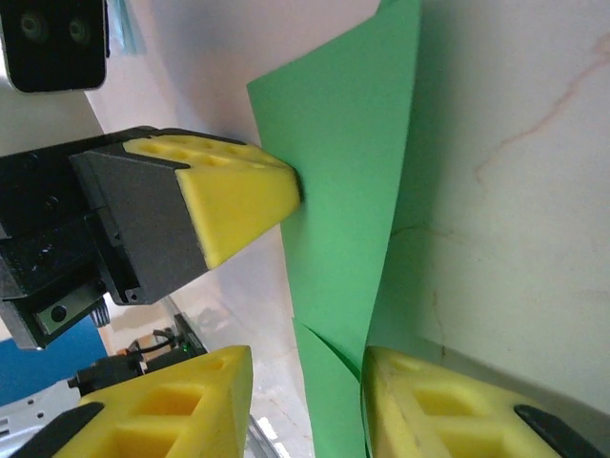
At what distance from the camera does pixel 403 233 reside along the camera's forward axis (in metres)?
0.10

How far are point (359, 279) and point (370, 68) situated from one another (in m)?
0.06

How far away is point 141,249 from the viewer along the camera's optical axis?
131 mm

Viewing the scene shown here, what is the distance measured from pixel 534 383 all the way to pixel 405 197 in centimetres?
5.0

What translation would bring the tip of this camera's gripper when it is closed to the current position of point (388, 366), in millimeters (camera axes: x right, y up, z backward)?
(16, 5, 16)

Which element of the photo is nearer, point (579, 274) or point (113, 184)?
point (579, 274)

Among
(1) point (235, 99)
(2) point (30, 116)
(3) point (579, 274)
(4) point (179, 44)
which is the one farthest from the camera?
(4) point (179, 44)

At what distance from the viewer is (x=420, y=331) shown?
10.6 cm

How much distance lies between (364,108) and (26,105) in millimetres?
123

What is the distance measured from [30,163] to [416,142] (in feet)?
0.39

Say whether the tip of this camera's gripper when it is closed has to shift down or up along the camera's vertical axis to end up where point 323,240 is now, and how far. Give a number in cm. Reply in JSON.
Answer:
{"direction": "up", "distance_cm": 3.0}

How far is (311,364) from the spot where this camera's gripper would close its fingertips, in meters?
0.08

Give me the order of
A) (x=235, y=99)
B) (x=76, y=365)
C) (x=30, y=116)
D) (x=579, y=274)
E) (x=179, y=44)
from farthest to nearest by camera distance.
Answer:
(x=76, y=365)
(x=179, y=44)
(x=235, y=99)
(x=30, y=116)
(x=579, y=274)

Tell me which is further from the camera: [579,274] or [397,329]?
[397,329]

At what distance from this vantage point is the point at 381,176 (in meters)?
0.10

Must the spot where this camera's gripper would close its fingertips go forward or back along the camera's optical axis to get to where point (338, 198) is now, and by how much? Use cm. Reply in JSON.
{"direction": "forward", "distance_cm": 2.1}

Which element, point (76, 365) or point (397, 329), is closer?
point (397, 329)

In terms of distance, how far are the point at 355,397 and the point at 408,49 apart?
0.380ft

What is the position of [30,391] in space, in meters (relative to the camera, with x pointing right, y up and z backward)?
(-0.456, -0.272, -0.622)

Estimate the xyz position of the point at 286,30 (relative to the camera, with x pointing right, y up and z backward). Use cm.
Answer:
(-0.5, 6.2, -11.7)

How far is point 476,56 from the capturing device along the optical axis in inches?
2.70

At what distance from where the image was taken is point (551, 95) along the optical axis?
0.197 feet

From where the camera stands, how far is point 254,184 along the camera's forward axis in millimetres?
124

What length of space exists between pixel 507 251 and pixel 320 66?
0.225 ft

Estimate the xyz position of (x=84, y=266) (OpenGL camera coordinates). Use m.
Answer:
(-0.085, -0.015, -0.144)

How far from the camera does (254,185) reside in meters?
0.12

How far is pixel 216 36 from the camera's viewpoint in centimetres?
16.1
